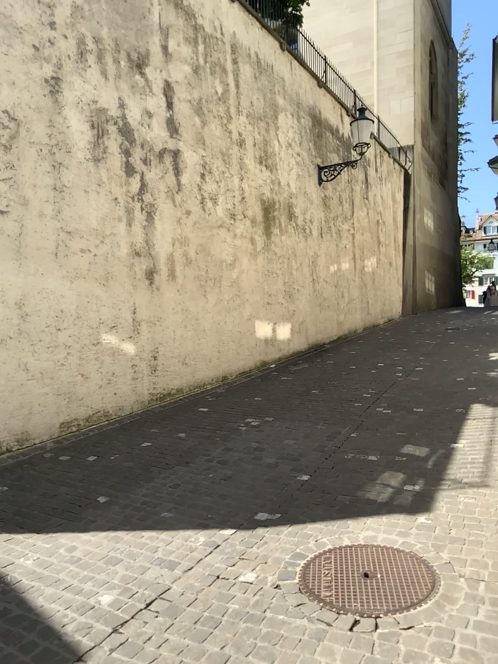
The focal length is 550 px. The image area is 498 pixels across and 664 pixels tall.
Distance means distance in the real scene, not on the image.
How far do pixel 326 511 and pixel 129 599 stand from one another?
155cm

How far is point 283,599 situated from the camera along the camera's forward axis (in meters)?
2.76

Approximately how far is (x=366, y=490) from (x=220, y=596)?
5.41ft

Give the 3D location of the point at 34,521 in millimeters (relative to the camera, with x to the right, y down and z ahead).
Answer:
(-1437, 1270, 3670)

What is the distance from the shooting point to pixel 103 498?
4.09 m

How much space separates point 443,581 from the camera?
9.36ft

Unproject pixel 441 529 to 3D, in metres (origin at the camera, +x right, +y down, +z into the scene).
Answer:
(1.20, 1.25, 3.47)

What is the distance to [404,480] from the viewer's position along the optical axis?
4223 millimetres

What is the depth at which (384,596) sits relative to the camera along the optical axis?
2738 mm

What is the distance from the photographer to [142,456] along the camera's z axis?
16.1 ft

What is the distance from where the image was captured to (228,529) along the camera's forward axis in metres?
3.65

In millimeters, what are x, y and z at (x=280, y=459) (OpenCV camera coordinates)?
(263, 1127, 4828)

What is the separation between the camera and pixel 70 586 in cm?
291

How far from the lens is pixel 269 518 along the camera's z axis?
12.4ft
